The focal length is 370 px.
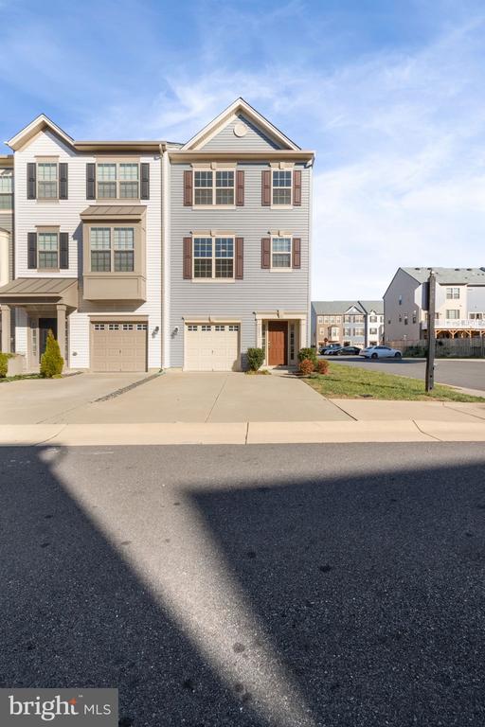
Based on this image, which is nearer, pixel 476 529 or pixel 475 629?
pixel 475 629

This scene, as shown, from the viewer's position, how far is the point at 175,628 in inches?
87.6

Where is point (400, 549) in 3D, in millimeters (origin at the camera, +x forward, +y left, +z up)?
(3061, -1307, -1542)

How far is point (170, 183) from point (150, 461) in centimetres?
1707

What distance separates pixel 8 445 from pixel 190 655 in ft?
18.3

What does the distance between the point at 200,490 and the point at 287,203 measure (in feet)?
56.6

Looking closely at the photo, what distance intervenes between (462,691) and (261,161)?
2032cm

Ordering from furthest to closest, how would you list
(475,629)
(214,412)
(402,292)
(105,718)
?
(402,292)
(214,412)
(475,629)
(105,718)

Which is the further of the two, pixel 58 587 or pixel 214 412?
pixel 214 412

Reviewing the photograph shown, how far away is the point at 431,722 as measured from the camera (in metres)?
1.66

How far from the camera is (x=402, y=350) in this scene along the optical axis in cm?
4772

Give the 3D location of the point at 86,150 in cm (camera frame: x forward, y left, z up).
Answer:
(1817, 767, 1046)

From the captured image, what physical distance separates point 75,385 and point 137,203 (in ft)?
33.0

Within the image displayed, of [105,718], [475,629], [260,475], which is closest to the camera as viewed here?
[105,718]

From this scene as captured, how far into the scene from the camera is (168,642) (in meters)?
2.11

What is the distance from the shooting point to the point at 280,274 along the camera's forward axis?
60.9 feet

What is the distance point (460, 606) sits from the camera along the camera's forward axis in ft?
7.87

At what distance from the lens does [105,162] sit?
60.0 feet

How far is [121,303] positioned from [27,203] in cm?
676

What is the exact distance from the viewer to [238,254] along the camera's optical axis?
1850 centimetres

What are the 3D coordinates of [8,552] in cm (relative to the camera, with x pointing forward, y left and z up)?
(302, 192, -154)

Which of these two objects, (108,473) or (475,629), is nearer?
(475,629)

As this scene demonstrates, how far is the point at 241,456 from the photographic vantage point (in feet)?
18.1
